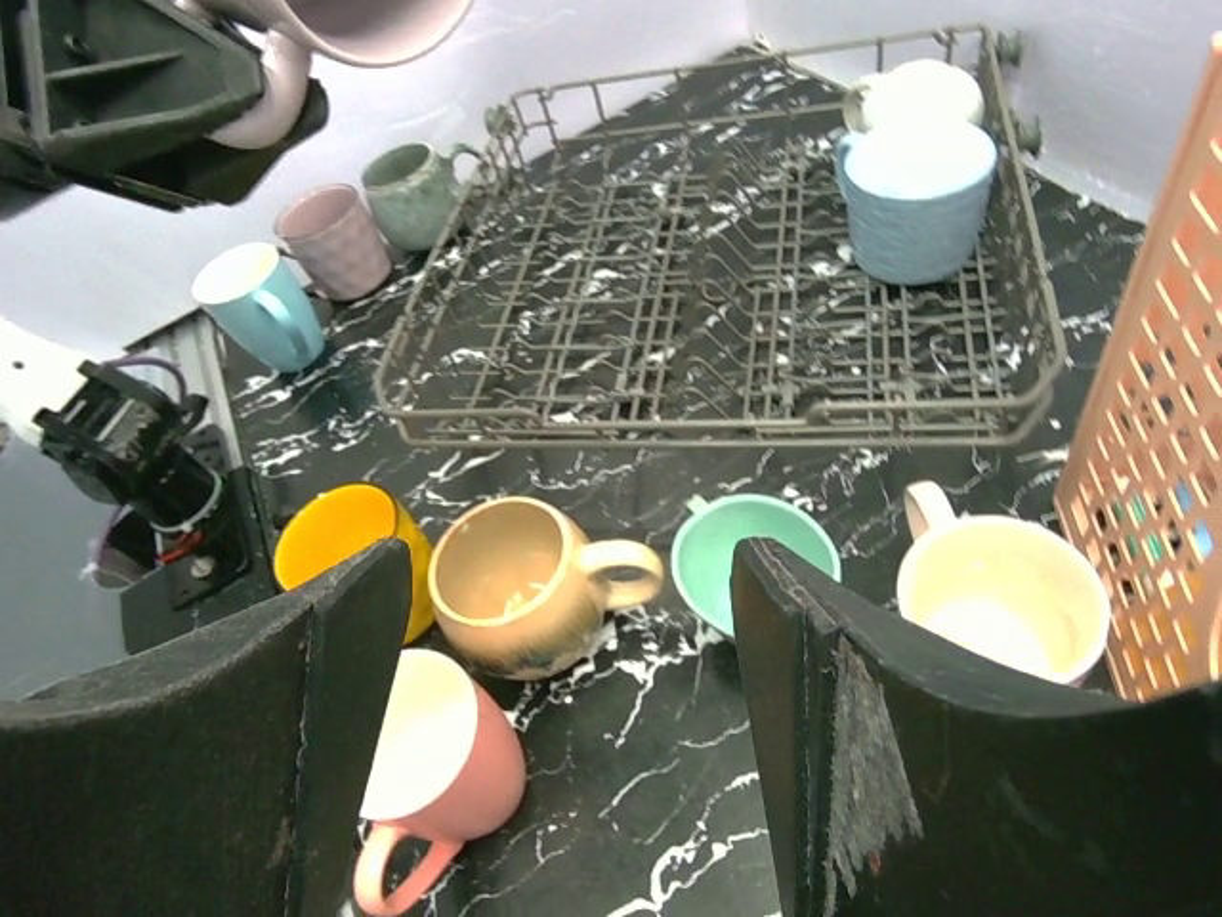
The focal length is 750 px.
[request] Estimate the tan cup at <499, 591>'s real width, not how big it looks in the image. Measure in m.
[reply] about 0.095 metres
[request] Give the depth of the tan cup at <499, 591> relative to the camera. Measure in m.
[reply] about 0.478 metres
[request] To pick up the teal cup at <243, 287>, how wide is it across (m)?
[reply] about 0.079 metres
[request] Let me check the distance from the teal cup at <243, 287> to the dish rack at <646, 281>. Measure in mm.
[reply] about 356 millimetres
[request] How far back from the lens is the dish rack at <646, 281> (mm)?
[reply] about 672 millimetres
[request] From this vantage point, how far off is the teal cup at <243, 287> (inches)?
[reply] about 25.9 inches
